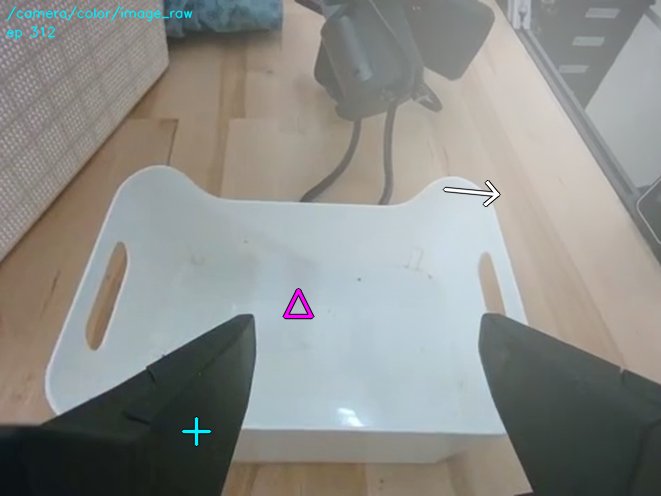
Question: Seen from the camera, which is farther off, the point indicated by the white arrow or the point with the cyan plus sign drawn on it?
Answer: point indicated by the white arrow

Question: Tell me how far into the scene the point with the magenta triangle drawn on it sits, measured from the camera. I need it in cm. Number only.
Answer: 28.5

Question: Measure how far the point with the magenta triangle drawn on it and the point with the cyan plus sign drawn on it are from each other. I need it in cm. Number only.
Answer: 21.5

